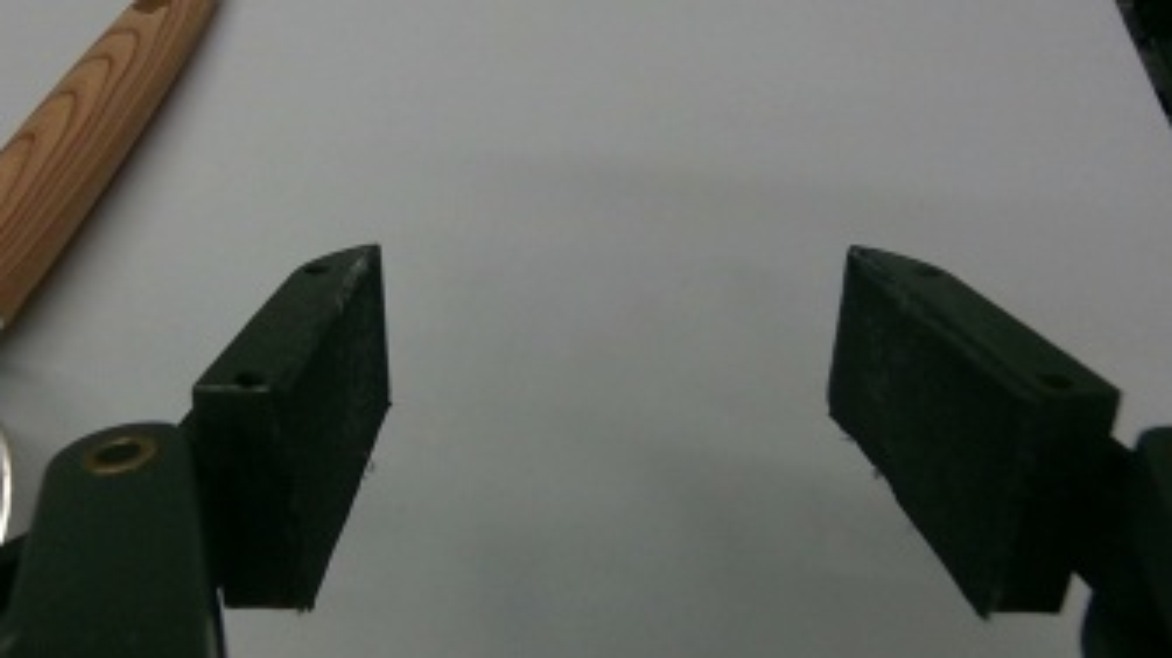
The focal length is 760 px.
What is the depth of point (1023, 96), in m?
0.186
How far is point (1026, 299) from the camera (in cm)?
15.1
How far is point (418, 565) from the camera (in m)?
0.126
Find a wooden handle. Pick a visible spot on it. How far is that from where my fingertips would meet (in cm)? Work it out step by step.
Where the fingertips would meet: at (604, 292), depth ≈ 11.2 cm
Wooden handle: at (8, 229), depth ≈ 14.8 cm
Forward = object depth − fingertip depth = 14.8 − 11.2 = 3.6 cm
Right of the fingertips ≈ -11.4 cm
Down from the fingertips ≈ -1.0 cm
Distance = √(forward² + right² + down²) = √(3.6² + (-11.4)² + (-1.0)²) = 12.0 cm
